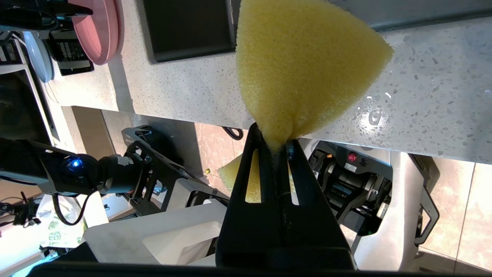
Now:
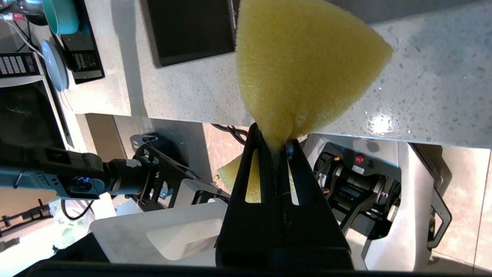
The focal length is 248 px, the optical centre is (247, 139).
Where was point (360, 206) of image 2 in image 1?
[352, 203]
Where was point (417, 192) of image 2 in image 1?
[407, 191]
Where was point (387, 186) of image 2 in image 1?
[377, 183]
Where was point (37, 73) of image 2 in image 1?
[19, 62]
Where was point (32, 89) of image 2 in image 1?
[14, 78]
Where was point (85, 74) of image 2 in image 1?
[71, 65]
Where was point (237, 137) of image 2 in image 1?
[229, 131]
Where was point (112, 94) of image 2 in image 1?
[102, 88]
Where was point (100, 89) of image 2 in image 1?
[89, 82]
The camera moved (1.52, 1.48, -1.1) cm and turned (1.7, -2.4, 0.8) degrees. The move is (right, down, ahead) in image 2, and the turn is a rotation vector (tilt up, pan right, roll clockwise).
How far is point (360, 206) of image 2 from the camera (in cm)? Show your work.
Match in image 1: (352, 203)
Lens distortion: small
Without the rotation = (352, 203) rotated by (-1.7, 2.4, -0.8) degrees = (366, 211)
Shift in x = 366 − 360 = 6 px, too small to triangulate
Depth ≈ 89.7 cm
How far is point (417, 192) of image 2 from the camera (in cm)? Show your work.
Match in image 1: (407, 191)
Lens distortion: small
Without the rotation = (407, 191) rotated by (-1.7, 2.4, -0.8) degrees = (424, 198)
Shift in x = 424 − 417 = 7 px, too small to triangulate
Depth ≈ 77.6 cm
